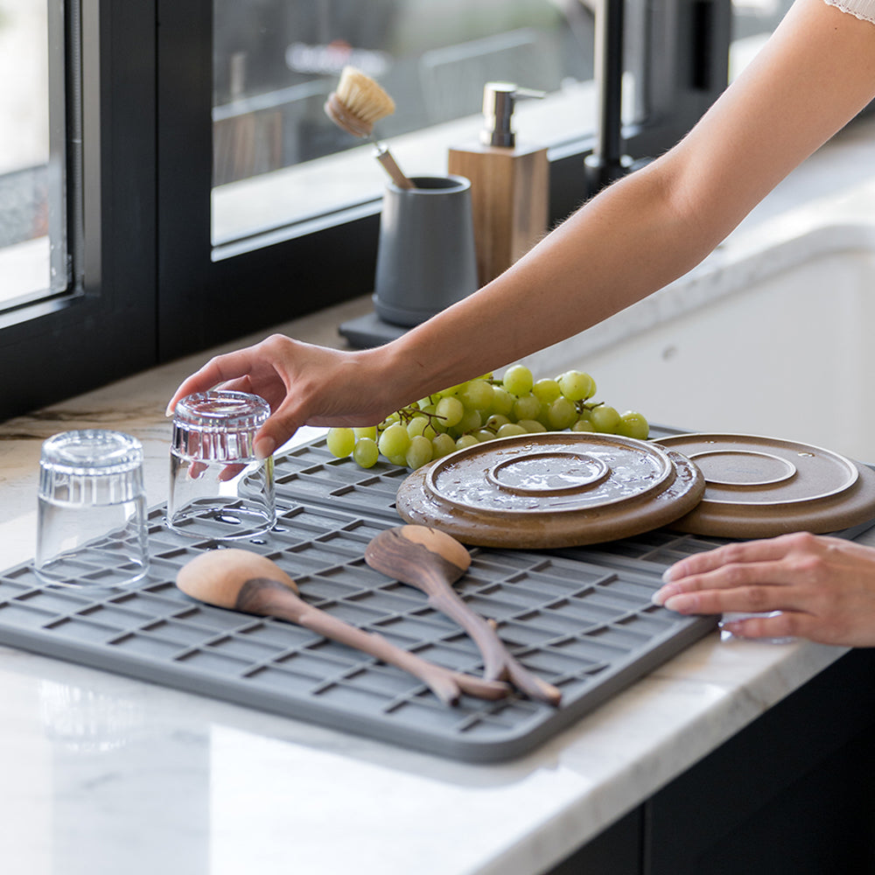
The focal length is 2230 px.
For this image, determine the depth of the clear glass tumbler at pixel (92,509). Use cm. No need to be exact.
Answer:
About 146 centimeters.
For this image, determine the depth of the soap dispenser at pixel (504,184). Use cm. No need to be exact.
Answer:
About 213 centimeters.
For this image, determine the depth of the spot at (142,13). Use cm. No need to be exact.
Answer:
About 190 centimeters.
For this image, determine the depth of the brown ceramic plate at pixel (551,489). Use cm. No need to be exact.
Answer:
About 153 centimeters.
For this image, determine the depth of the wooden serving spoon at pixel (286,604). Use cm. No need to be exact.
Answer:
About 139 centimeters.
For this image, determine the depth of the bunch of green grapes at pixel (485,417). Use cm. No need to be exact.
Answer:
About 171 centimeters.
